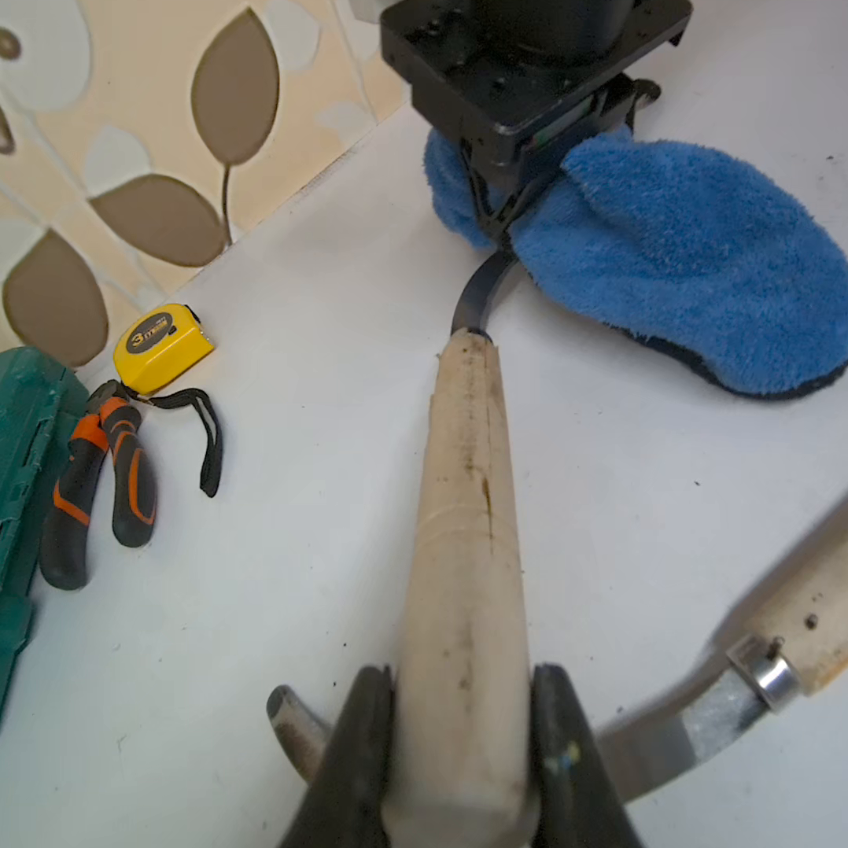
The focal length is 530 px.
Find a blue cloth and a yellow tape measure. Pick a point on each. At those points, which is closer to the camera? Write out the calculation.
Blue cloth: pixel (665, 241), depth ≈ 18.2 cm
Yellow tape measure: pixel (162, 343), depth ≈ 34.1 cm
Depths: 18.2 < 34.1
Answer: blue cloth
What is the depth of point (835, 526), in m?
0.162
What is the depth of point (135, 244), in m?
0.443
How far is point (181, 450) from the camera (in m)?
0.305
